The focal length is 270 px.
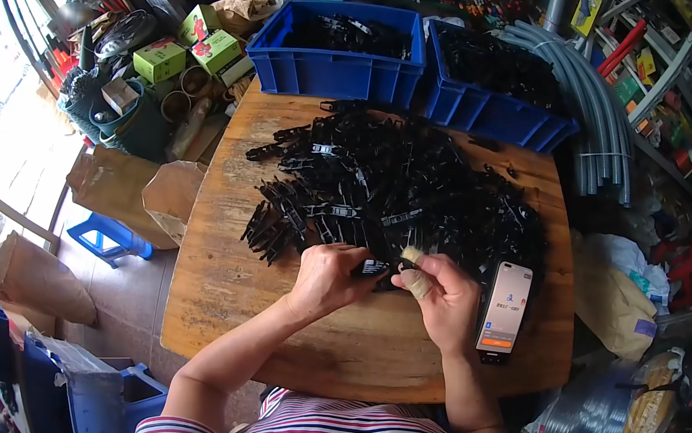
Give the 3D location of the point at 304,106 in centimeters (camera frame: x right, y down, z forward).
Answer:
(-8.5, -22.5, 51.8)

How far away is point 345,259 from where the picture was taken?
0.920 feet

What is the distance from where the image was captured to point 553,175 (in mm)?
488

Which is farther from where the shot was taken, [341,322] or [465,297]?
[341,322]

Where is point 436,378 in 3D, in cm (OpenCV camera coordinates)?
(13.5, 24.1, 33.3)

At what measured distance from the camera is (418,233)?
0.404m

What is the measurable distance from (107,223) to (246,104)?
41.93 inches

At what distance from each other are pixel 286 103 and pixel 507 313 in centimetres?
56.5

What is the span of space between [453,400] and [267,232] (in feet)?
1.193

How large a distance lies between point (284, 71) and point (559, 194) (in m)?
0.648

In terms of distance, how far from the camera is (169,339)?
0.332 m

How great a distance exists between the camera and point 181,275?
1.234ft

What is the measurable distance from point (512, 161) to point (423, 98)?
0.236 meters

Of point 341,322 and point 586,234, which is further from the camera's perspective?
point 586,234

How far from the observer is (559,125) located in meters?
0.404

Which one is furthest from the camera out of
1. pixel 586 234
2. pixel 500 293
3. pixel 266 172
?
pixel 586 234

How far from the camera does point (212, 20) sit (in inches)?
39.40

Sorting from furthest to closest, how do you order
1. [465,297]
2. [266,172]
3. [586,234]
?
[586,234]
[266,172]
[465,297]

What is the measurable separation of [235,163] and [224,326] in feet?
0.936

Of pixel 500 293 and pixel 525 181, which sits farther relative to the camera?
pixel 525 181

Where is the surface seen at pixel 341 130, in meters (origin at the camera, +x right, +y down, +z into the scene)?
(-0.007, -0.156, 0.470)

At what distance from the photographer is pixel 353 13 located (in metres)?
0.525

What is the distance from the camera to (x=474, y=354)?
0.817ft
